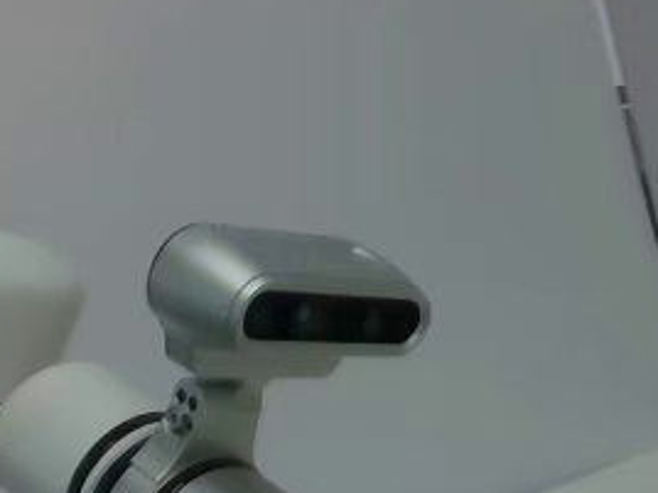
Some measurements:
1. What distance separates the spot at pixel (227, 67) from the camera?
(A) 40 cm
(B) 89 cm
(B)
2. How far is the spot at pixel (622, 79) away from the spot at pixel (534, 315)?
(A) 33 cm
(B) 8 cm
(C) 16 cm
(C)
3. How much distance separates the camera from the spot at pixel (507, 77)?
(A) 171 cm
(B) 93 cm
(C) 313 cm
(B)
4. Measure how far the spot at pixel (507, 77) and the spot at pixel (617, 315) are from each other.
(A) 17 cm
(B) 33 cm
(A)
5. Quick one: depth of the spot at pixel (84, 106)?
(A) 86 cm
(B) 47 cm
(A)
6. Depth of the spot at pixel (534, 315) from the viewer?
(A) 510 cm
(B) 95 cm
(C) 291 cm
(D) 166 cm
(B)
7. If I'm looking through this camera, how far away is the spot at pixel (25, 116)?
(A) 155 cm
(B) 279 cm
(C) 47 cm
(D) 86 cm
(D)
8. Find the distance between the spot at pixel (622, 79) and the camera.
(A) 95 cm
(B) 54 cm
(A)
